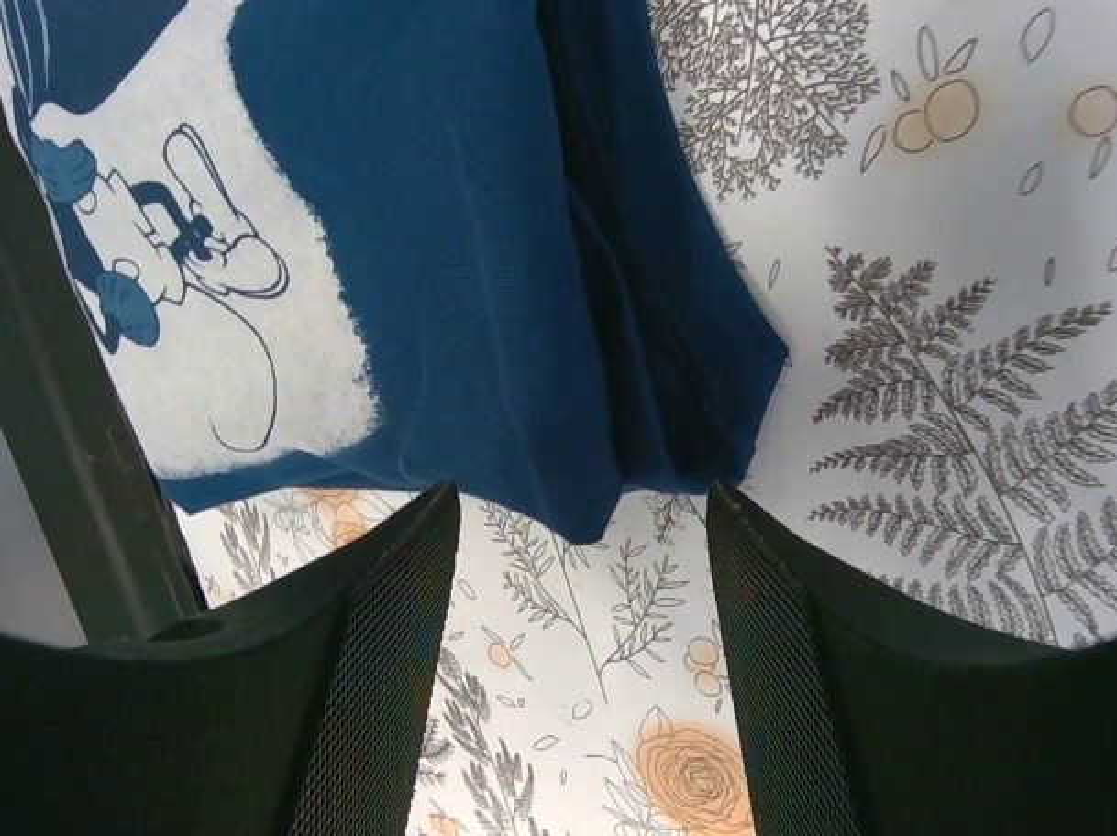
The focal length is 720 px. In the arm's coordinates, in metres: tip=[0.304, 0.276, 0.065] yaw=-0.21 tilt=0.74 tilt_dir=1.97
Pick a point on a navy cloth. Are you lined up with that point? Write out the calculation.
Navy cloth: at (463, 110)
Spot straight below the gripper: (639, 452)
Gap right in the image ≈ -0.030 m
Gap up in the image ≈ 0.077 m
Image right, in the arm's axes = (cos(yaw), sin(yaw)) = (cos(-0.21), sin(-0.21)) = (0.978, -0.208)
Image up, in the arm's axes = (-sin(yaw), cos(yaw)) = (0.208, 0.978)
Move = gap right × image right + gap up × image up = -0.030 × (0.978, -0.208) + 0.077 × (0.208, 0.978) = (-0.013, 0.082) m
Target = tip + move = (0.304, 0.276) + (-0.013, 0.082) = (0.291, 0.358) m
Length of the move = √((-0.013)² + 0.082²) = 0.083 m
Lined up (within 0.02 m)? 0.083 ≥ 0.02, so no
